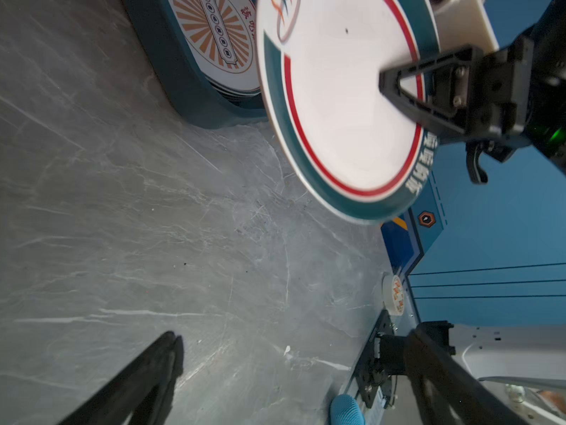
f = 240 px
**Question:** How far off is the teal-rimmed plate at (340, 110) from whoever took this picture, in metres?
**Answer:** I'd say 0.159 metres.

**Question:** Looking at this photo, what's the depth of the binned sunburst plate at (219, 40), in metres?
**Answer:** Estimated at 0.288 metres.

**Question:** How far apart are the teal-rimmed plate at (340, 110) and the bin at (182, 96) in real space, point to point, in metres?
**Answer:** About 0.158 metres, straight-line.

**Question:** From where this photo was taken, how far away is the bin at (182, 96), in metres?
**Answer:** Roughly 0.231 metres.

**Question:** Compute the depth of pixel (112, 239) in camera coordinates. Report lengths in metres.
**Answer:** Maybe 0.195 metres.

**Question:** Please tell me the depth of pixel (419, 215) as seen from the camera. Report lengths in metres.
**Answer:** 0.677 metres from the camera.

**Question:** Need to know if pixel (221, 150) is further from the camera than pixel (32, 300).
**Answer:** yes

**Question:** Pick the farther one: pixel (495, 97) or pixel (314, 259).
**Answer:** Pixel (314, 259), it's more distant.

